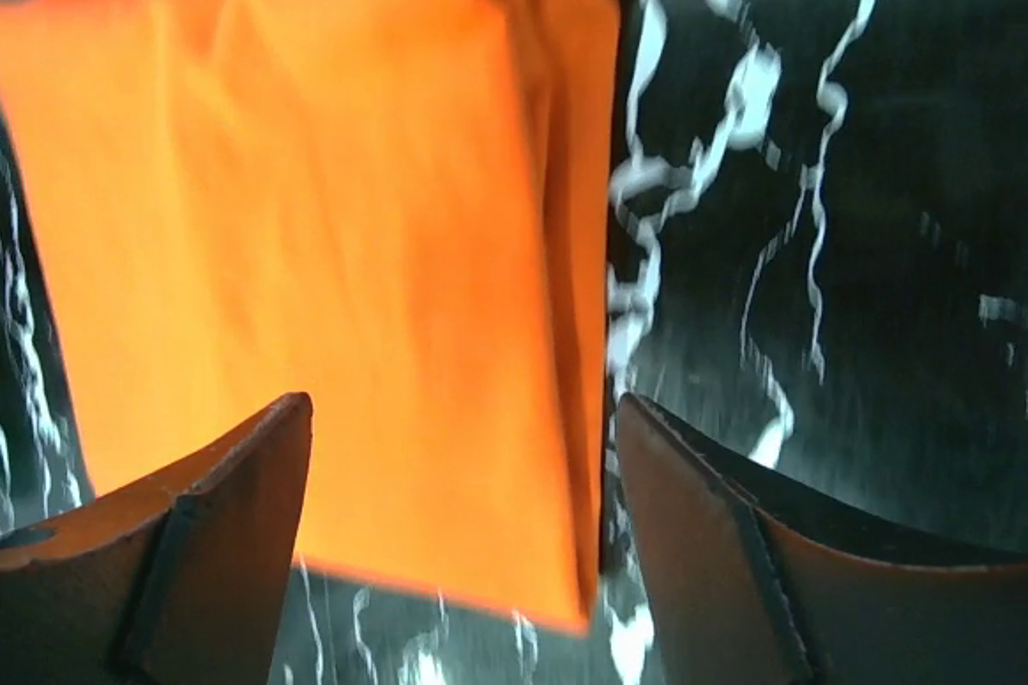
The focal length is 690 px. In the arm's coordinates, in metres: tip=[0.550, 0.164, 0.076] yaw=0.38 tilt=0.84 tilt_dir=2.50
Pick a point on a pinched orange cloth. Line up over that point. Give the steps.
Pinched orange cloth: at (315, 161)
Spot straight below the gripper: (539, 367)
Offset right in the picture ~ -0.064 m
Offset up in the picture ~ 0.055 m
Picture right, in the arm's axes = (cos(yaw), sin(yaw)) = (cos(0.38), sin(0.38)) = (0.929, 0.371)
Picture up, in the arm's axes = (-sin(yaw), cos(yaw)) = (-0.371, 0.929)
Move = offset right * picture right + offset up * picture up = -0.064 * (0.929, 0.371) + 0.055 * (-0.371, 0.929) = (-0.080, 0.027) m
Target = tip + move = (0.550, 0.164) + (-0.080, 0.027) = (0.470, 0.191) m
Distance to move = sqrt((-0.080)**2 + 0.027**2) = 0.084 m
Lined up already (within 0.02 m)? 0.084 >= 0.02, so no
